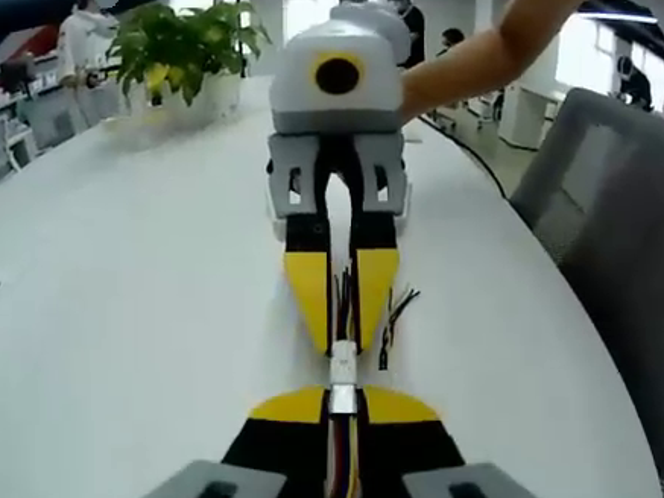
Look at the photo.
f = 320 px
Q: What's the depth to the point at (380,269)?
(a) 65.9 cm
(b) 15.1 cm
(c) 31.5 cm
(d) 137.7 cm
A: (b)
Q: What's the depth to the point at (274,393)?
(a) 64.3 cm
(b) 16.2 cm
(c) 32.3 cm
A: (b)
Q: What's the depth to the point at (160,11)?
(a) 24.4 cm
(b) 48.5 cm
A: (b)
Q: What's the depth to the point at (512,119)?
(a) 448.9 cm
(b) 310.3 cm
A: (b)
Q: What's the depth to the point at (242,134)?
(a) 31.1 cm
(b) 58.2 cm
A: (b)
Q: What's the depth to the point at (327,283)?
(a) 14.9 cm
(b) 25.2 cm
A: (a)
